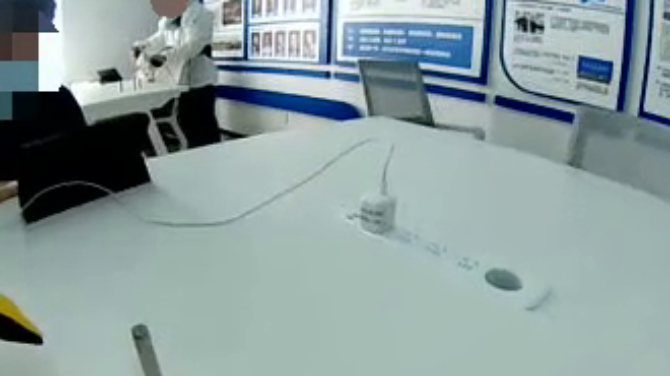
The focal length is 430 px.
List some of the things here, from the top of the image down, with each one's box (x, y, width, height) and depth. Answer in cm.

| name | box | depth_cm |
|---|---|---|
| grey chair | [359, 61, 126, 79] | 200.9 |
| black laptop | [18, 114, 132, 110] | 52.4 |
| white power adapter | [359, 193, 37, 43] | 48.8 |
| white power strip | [345, 209, 205, 102] | 40.9 |

